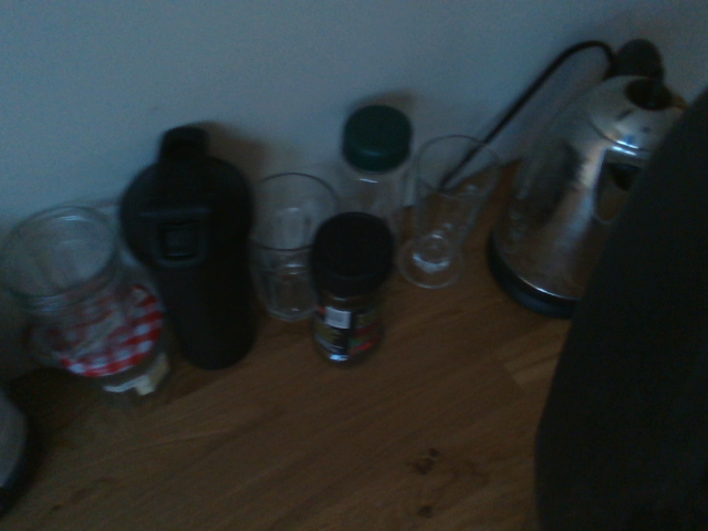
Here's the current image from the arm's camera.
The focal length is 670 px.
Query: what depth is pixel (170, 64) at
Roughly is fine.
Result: about 48 cm
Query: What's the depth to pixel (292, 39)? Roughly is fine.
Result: about 51 cm
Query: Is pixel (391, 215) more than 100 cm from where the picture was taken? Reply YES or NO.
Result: NO
